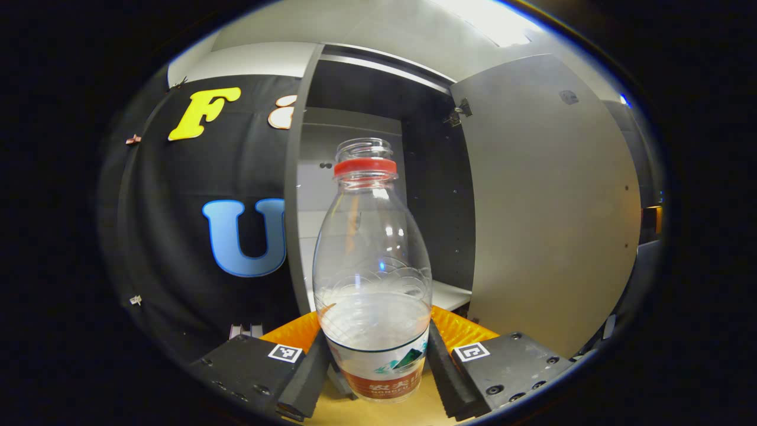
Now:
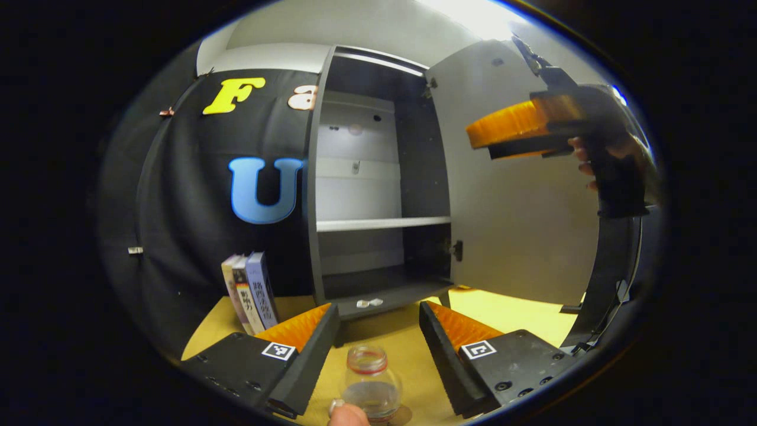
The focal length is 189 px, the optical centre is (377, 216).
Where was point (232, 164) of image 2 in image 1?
[206, 209]
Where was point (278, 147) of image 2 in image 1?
[258, 182]
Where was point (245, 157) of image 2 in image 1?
[221, 199]
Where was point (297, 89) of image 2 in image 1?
[279, 100]
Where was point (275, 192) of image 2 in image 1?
[261, 242]
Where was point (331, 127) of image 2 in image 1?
[321, 162]
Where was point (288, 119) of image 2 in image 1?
[269, 143]
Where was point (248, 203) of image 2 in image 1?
[232, 255]
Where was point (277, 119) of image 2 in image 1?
[255, 144]
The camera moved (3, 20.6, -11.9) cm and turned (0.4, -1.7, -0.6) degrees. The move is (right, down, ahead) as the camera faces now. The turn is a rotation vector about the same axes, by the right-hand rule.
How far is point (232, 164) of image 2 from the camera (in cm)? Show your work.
Match in image 1: (206, 209)
Lens distortion: too large to triangulate
Estimated depth ≈ 57.6 cm
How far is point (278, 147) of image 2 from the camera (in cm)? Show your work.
Match in image 1: (258, 182)
Lens distortion: too large to triangulate
Estimated depth ≈ 68.6 cm
